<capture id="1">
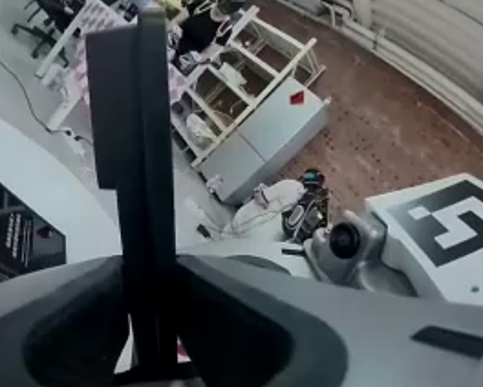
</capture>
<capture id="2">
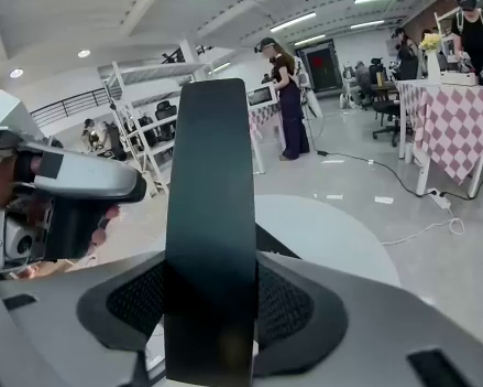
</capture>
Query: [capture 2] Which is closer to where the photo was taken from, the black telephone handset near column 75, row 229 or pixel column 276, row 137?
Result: black telephone handset near column 75, row 229
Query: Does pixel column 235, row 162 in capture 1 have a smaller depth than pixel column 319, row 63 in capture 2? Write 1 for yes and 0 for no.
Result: 1
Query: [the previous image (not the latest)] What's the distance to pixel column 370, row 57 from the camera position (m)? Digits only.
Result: 3.18
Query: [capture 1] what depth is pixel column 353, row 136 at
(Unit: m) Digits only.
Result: 3.19
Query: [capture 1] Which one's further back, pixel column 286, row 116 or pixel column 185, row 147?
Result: pixel column 185, row 147
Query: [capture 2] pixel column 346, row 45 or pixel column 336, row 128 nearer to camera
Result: pixel column 336, row 128
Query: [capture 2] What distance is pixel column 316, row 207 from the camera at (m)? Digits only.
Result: 0.36
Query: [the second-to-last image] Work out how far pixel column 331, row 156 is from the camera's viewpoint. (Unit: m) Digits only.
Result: 3.25
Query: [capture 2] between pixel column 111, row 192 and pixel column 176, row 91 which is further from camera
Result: pixel column 176, row 91
